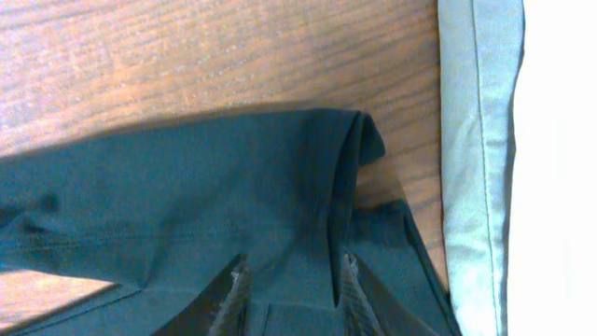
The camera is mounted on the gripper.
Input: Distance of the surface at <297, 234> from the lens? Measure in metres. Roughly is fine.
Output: 0.15 metres
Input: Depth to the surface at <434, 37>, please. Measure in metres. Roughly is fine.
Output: 0.15 metres
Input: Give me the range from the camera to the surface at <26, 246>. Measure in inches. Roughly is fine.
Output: 6 inches
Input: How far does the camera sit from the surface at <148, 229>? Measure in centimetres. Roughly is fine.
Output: 16 centimetres
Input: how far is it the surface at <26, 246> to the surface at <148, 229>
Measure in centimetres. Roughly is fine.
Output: 6 centimetres
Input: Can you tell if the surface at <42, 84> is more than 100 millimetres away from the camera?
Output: Yes
